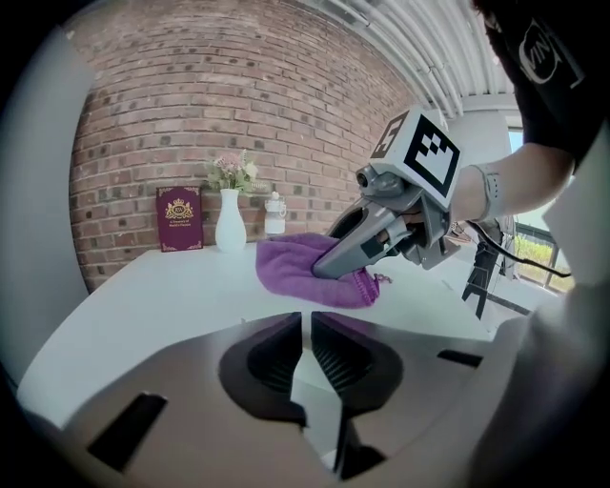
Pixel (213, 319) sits 0.17 m from the camera.
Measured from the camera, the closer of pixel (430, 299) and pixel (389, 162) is pixel (389, 162).
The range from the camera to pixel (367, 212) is 0.14 m.
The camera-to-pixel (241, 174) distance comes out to 0.38 m.
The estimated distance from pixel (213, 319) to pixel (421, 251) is 0.28 m.
